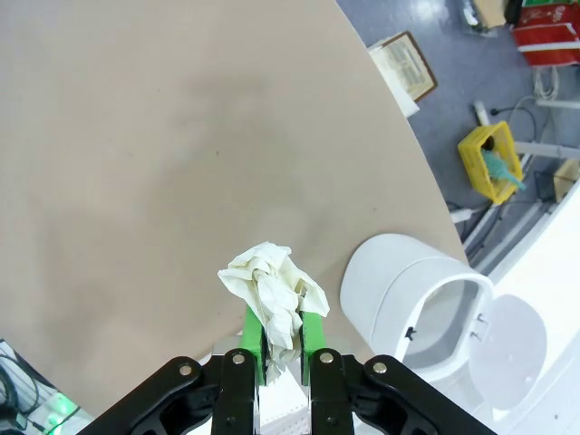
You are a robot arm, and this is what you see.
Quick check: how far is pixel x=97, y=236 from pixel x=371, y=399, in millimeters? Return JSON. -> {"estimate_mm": 323}
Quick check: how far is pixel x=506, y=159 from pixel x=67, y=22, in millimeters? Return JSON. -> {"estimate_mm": 1808}
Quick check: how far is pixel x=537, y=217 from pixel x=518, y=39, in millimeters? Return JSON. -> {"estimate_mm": 1188}
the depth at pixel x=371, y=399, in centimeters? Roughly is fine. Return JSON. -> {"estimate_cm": 9}
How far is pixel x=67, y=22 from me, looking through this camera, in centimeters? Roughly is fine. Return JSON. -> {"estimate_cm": 24}
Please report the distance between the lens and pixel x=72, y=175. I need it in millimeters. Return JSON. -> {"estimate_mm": 287}
